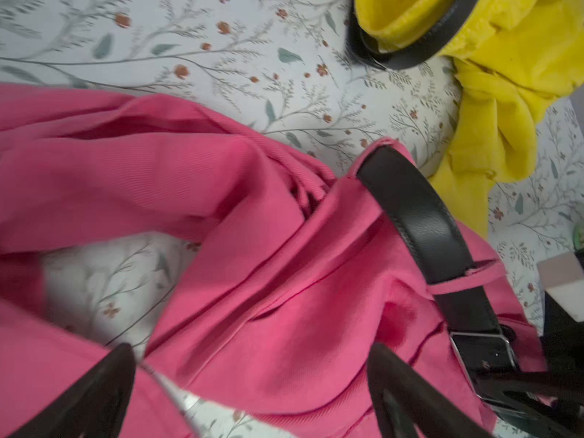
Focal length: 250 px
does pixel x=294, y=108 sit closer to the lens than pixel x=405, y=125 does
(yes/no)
yes
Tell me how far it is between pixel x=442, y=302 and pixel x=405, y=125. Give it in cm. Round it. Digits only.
22
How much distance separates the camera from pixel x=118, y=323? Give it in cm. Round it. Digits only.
19
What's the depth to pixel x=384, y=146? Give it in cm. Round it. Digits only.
18
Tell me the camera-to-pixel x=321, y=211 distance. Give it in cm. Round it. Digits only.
20
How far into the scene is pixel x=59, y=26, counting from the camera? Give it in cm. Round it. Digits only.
20
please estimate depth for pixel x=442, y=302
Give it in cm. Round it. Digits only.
20
